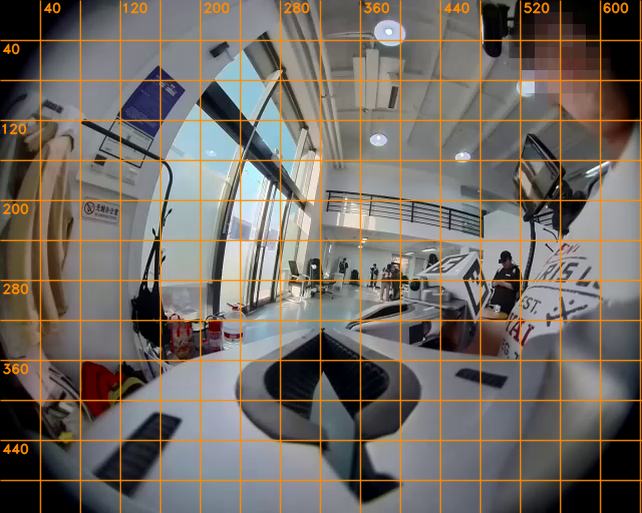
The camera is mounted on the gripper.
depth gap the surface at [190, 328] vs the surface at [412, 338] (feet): 3
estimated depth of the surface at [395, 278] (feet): 13
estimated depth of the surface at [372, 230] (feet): 16
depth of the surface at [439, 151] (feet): 15
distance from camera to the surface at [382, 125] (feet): 13
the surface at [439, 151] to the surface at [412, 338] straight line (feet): 25
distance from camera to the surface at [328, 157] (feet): 16
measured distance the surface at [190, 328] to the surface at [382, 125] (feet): 22
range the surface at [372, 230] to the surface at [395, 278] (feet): 6
